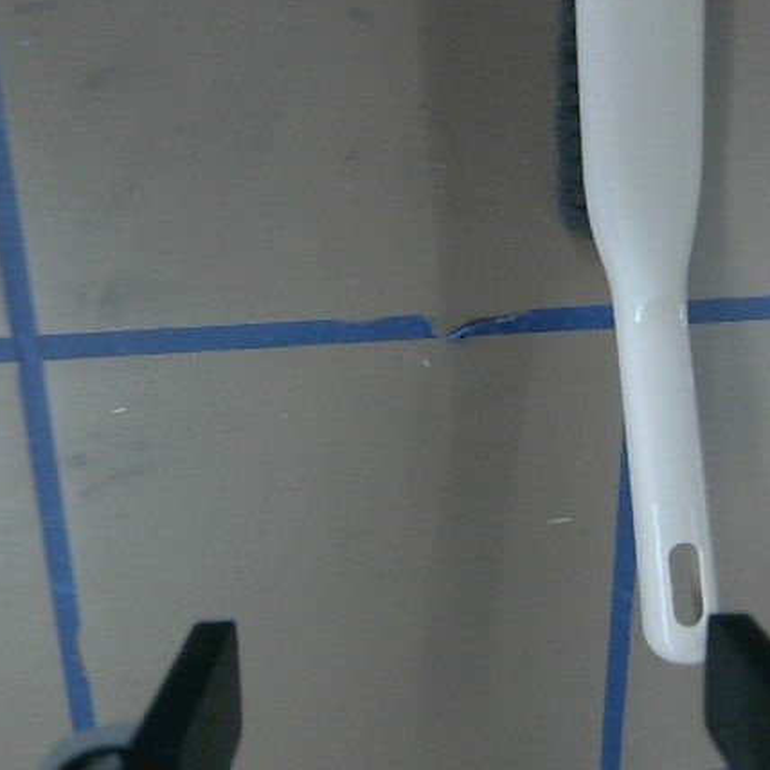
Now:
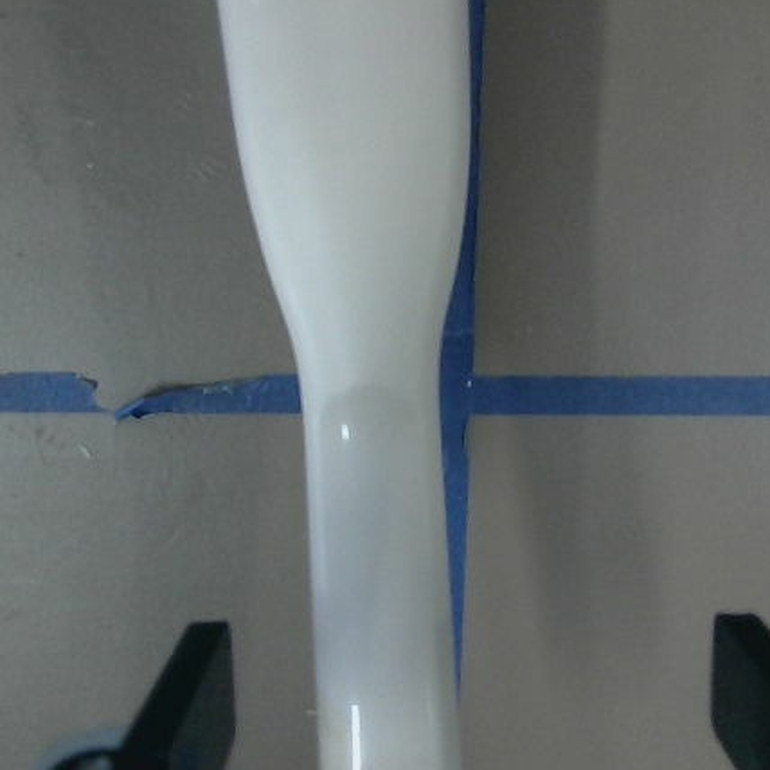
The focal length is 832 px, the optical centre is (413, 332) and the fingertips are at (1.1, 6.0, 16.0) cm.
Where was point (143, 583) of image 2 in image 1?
[456, 445]
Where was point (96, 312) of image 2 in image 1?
[437, 278]
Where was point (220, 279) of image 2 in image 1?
[511, 254]
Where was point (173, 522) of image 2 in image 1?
[477, 405]
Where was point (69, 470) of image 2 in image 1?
[416, 375]
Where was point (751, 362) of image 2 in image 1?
out of view
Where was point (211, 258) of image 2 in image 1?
[506, 242]
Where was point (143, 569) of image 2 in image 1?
[457, 436]
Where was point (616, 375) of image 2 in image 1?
[739, 296]
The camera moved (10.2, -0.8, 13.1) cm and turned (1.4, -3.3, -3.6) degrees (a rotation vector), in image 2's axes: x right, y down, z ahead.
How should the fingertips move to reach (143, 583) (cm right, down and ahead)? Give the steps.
In image 1: (456, 445)
Lens distortion: small
Corrected for the turn = (456, 445) rotated by (-1.4, 3.3, 3.6) degrees = (497, 470)
Disparity in x = 497 − 143 = 354 px
Pixels from centre = 497 − 413 = 84 px
Depth = (focal length × move right − pixels from centre × move ahead) ÷ disparity = (832 × 10.2 − 84 × 13.1) ÷ 354 = (8486.4 − 1100.4) ÷ 354 = 7386 ÷ 354 = 20.9 cm
Right of the camera = (x − centre x) × depth ÷ focal length = (143 − 413) × 20.9 ÷ 832 = -6.8 cm
Down from the camera = (y − centre y) × depth ÷ focal length = (583 − 332) × 20.9 ÷ 832 = 6.3 cm
Offset = (right, down, depth) − fingertips = (-6.8, 6.3, 20.9) − (1.1, 6.0, 16.0) = (-7.9, 0.3, 4.9) cm
If I closed now, would that point be between the fingertips? no
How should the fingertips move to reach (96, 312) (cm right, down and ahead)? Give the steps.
In image 1: (437, 278)
Lens distortion: small
Corrected for the turn = (437, 278) rotated by (-1.4, 3.3, 3.6) degrees = (488, 301)
Disparity in x = 488 − 96 = 392 px
Pixels from centre = 488 − 413 = 75 px
Depth = (focal length × move right − pixels from centre × move ahead) ÷ disparity = (832 × 10.2 − 75 × 13.1) ÷ 392 = (8486.4 − 982.5) ÷ 392 = 7503.9 ÷ 392 = 19.1 cm
Right of the camera = (x − centre x) × depth ÷ focal length = (96 − 413) × 19.1 ÷ 832 = -7.3 cm
Down from the camera = (y − centre y) × depth ÷ focal length = (312 − 332) × 19.1 ÷ 832 = -0.5 cm
Offset = (right, down, depth) − fingertips = (-7.3, -0.5, 19.1) − (1.1, 6.0, 16.0) = (-8.4, -6.5, 3.1) cm
If I closed now, would that point be between the fingertips? no
